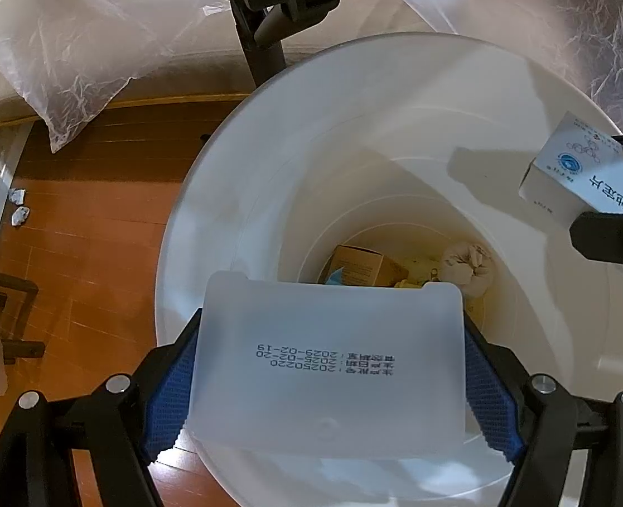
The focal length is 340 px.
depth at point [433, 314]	4 inches
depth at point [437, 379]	3 inches
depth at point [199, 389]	4 inches
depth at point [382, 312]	4 inches
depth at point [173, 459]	29 inches
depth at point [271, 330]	4 inches
